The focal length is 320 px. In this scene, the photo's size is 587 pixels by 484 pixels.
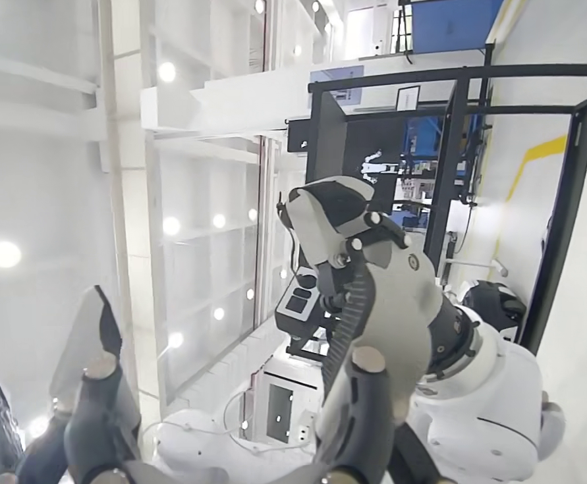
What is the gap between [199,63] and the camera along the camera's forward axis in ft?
11.468

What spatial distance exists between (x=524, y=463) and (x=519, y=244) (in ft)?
7.917

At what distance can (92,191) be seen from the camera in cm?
279.5

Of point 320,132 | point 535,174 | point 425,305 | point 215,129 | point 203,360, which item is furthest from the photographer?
point 203,360

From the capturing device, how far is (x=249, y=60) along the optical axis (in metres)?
4.133

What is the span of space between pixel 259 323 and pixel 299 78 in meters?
3.379

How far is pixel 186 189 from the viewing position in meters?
3.524

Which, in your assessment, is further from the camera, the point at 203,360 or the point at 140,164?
the point at 203,360

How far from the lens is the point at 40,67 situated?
234.5 cm

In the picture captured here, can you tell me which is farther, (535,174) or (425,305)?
(535,174)

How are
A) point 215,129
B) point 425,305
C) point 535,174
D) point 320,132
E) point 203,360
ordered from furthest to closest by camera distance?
point 203,360, point 215,129, point 535,174, point 320,132, point 425,305

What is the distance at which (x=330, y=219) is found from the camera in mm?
204

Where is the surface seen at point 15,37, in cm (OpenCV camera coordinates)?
(-220.0, -166.3, 216.9)

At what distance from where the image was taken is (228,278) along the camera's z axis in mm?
4323

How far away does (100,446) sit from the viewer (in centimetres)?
5.7

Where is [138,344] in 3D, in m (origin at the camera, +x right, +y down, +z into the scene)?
(-1.601, 1.070, 2.994)

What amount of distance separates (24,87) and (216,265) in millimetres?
2707

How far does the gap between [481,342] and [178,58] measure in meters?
3.851

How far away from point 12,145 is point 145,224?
1234mm

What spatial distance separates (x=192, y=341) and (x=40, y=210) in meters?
2.257

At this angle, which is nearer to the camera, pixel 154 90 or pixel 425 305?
pixel 425 305

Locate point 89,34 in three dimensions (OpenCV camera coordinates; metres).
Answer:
(-1.882, -1.940, 2.684)

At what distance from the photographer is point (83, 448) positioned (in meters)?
0.056
